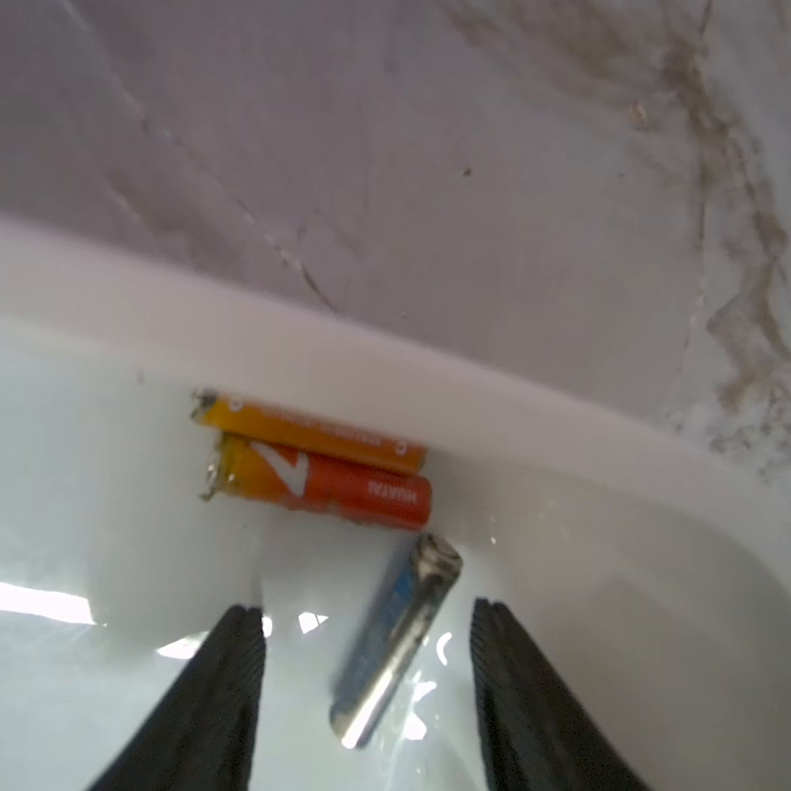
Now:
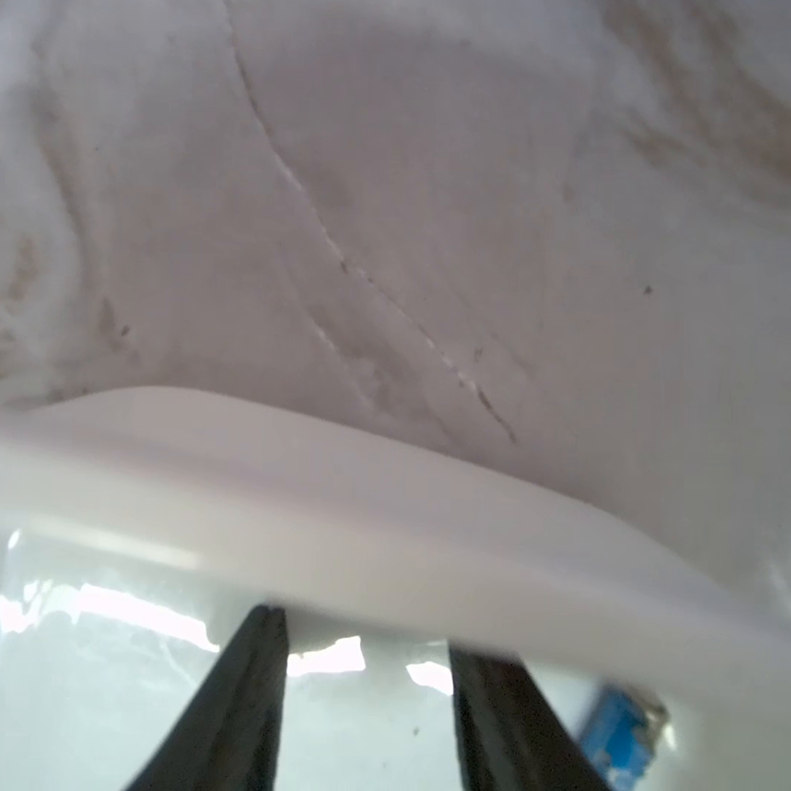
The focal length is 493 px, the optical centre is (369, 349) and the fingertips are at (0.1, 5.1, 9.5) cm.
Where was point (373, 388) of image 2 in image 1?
[187, 264]
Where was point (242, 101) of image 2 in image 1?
out of view
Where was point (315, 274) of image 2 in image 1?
[111, 132]
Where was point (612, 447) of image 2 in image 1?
[436, 327]
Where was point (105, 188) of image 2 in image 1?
out of view
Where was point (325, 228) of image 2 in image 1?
[119, 79]
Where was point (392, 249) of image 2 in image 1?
[201, 110]
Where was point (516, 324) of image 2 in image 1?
[340, 201]
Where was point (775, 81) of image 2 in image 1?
out of view
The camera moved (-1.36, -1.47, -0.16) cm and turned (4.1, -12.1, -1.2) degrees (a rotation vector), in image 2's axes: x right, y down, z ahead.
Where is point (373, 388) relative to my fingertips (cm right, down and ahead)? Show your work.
Same point in image 1: (187, 264)
Lens distortion: small, but non-square pixels can throw off triangulation
Depth ~ 9.5 cm
Right of the camera = (x - centre x) * depth / focal length = (373 - 369) * 9.5 / 493 = 0.1 cm
Down from the camera = (y - centre y) * depth / focal length = (388 - 349) * 9.5 / 493 = 0.8 cm
Offset = (right, down, depth) - fingertips = (0.1, 0.8, 9.5) - (0.1, 5.1, 9.5) = (0.0, -4.3, 0.0) cm
Between the fingers? no
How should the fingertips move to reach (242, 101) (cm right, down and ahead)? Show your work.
Same point in image 1: out of view, so can't triangulate
Depth ~ 8.7 cm
Right of the camera ~ -2.2 cm
Down from the camera ~ -4.1 cm
Offset = (right, down, depth) - fingertips = (-2.2, -4.1, 8.7) - (0.1, 5.1, 9.5) = (-2.3, -9.2, -0.8) cm
Between the fingers? no
